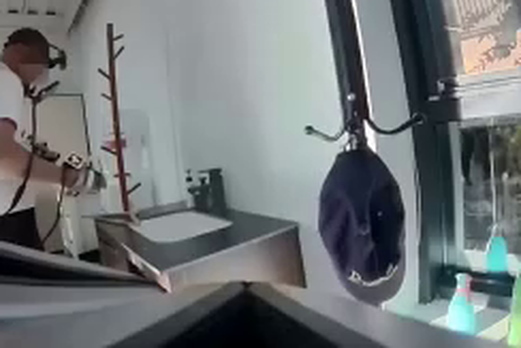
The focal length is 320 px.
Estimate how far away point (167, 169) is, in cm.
175.7
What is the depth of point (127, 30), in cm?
215.6
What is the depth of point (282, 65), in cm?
100.5
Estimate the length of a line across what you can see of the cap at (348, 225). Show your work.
True size ≈ 12.3 cm
Edges: (319, 225), (402, 225)
Apparent size = 402 - 319 = 83 px
